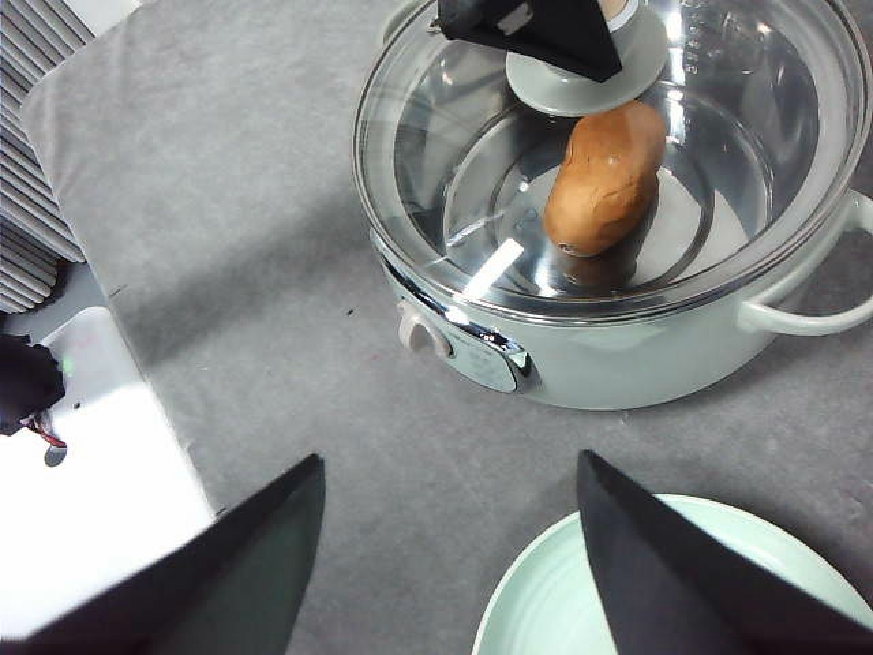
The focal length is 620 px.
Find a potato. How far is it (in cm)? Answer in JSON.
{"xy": [604, 190], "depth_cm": 32.2}
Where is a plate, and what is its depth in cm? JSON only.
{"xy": [543, 607], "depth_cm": 33.2}
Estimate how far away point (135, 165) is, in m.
0.57
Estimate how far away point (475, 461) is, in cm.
38.1
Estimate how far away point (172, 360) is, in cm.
46.7
